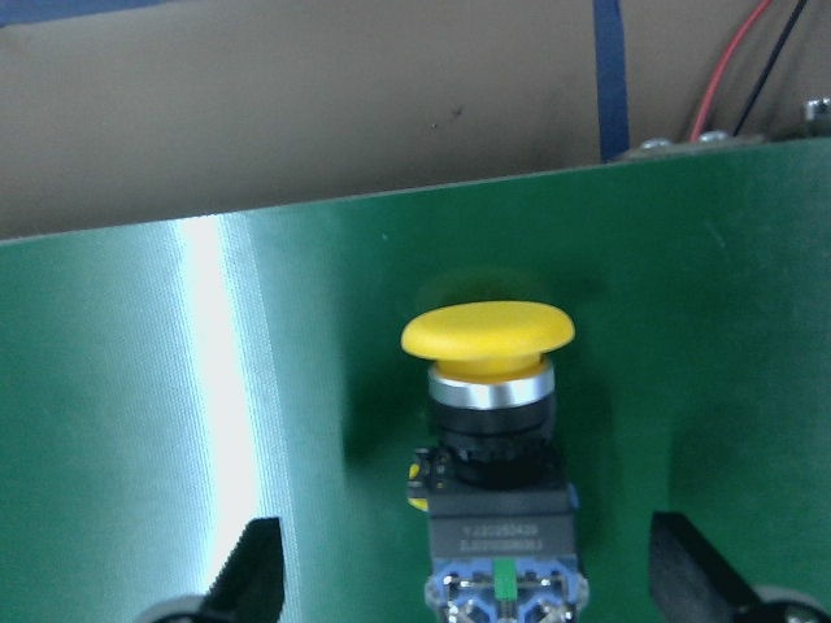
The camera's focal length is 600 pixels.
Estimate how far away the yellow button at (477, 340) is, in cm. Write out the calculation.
Real size ≈ 4.2 cm
Opposite edges: (403, 346), (574, 334)
Size in pixels = sqrt((574 - 403)^2 + (346 - 334)^2) = 171 px
Depth = focal length * real size / size in pixels = 600 * 4.2 / 171 = 14.7 cm
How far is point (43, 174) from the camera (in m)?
0.24
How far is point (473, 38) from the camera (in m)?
0.22
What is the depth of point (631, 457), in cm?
16.3
